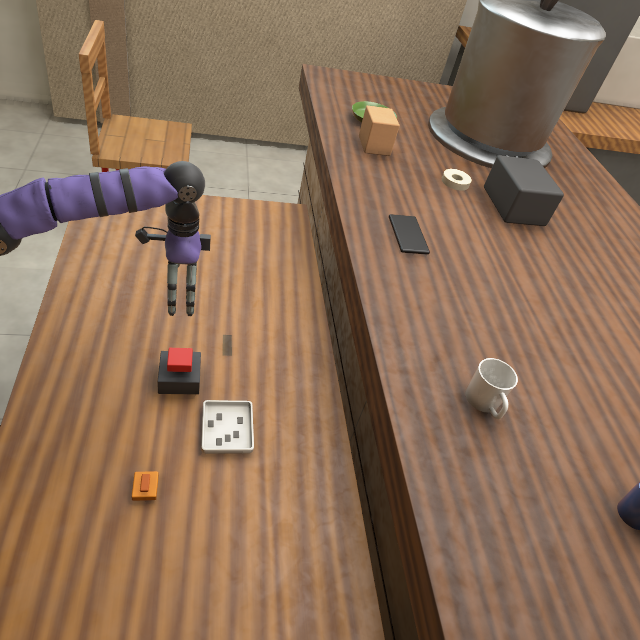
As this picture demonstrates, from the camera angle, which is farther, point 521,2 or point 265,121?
point 265,121

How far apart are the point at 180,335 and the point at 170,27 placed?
107.11 inches

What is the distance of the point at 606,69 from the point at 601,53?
0.323 feet

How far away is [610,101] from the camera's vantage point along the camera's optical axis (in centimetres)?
310.5

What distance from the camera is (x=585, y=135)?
2.751m

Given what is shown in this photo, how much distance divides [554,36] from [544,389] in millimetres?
1198

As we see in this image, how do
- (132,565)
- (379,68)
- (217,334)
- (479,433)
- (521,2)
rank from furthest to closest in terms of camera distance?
1. (379,68)
2. (521,2)
3. (217,334)
4. (479,433)
5. (132,565)

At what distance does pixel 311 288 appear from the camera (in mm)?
1740

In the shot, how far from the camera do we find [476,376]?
3.858ft

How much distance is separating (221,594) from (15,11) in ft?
12.717

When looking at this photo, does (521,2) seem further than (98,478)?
Yes

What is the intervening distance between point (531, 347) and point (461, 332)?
184 mm

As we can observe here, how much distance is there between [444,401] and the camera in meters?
1.206

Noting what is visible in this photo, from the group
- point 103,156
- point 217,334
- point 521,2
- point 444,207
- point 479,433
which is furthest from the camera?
point 103,156

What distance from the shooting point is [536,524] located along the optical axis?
1.034 metres

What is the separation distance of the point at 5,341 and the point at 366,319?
183.9 centimetres

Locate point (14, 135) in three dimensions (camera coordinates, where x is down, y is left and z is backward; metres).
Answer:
(-1.197, 1.981, -3.552)

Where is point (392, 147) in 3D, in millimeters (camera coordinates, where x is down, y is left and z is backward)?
(-615, -259, -1953)

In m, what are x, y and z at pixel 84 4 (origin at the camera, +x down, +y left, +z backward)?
(-1.880, 1.403, -3.263)

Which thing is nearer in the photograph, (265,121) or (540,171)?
(540,171)

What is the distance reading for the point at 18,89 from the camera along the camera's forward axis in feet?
12.493

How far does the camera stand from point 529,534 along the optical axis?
3.335ft

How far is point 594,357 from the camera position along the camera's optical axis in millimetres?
1406
